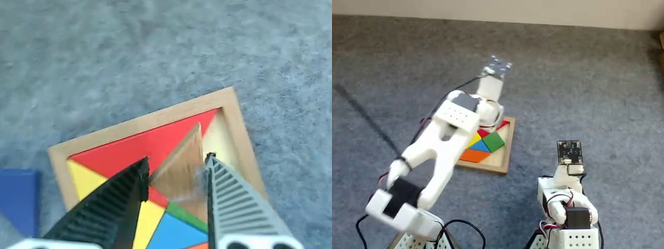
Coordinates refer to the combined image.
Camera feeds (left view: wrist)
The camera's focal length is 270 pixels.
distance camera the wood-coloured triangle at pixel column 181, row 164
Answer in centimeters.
12.3 cm
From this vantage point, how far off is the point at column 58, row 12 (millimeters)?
177 mm
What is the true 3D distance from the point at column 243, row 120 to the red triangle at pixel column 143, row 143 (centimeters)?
6.5 cm
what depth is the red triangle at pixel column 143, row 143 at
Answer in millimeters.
166 mm
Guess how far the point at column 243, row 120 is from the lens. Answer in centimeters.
17.2 cm
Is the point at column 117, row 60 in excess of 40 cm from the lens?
no
